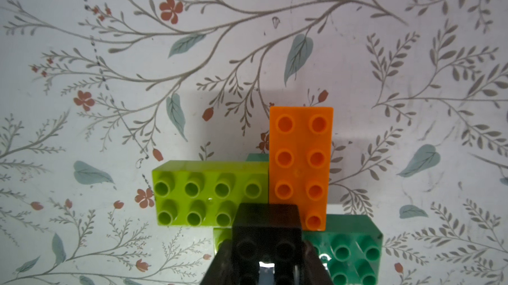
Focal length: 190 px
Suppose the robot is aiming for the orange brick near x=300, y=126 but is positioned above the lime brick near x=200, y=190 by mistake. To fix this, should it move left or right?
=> right
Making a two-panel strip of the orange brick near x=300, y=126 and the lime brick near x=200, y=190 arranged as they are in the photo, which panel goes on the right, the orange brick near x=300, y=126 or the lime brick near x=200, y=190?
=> the orange brick
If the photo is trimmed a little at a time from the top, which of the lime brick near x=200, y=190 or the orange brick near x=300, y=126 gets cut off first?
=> the orange brick
